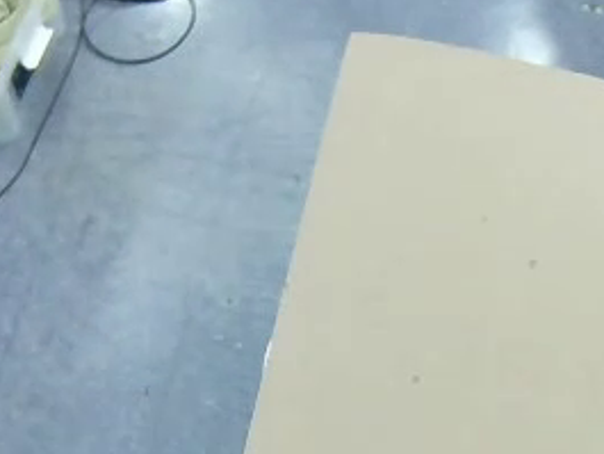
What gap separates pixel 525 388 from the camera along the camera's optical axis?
409 millimetres

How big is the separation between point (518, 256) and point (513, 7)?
4.924 ft

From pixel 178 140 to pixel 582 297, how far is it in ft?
4.295

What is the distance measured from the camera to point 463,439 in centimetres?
39.5

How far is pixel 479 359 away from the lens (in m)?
0.417

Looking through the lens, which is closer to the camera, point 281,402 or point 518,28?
point 281,402

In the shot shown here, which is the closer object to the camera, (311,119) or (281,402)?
(281,402)

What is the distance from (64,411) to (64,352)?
0.371 feet

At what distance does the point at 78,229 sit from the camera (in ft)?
5.151

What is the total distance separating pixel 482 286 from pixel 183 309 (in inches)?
42.66

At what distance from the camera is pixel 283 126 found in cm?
166.3

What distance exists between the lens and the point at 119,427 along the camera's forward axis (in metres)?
1.363

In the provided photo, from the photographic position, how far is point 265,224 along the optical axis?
155.0cm

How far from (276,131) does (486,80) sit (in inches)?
45.76

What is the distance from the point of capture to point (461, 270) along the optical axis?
444 mm

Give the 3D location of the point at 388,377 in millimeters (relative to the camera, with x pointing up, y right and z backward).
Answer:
(-76, 44, -413)

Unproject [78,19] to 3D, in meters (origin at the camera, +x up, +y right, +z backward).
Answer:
(0.497, -0.519, -1.855)

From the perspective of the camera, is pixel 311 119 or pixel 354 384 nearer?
pixel 354 384

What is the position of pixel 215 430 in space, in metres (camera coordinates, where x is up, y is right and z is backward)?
(-0.338, -0.150, -1.353)

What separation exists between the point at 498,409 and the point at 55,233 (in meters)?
1.306

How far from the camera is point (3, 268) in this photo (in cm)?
153.9
